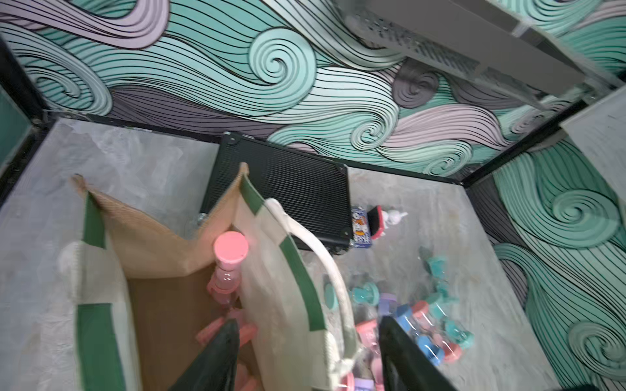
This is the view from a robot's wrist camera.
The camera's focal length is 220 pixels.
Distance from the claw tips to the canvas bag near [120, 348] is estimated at 17 cm.
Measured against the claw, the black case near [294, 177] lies left.
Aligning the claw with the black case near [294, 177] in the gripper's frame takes 3 cm to the left and 9 cm down.
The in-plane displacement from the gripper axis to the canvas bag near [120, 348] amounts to 14 cm to the left and 8 cm down.
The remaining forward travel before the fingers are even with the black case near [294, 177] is 38 cm.
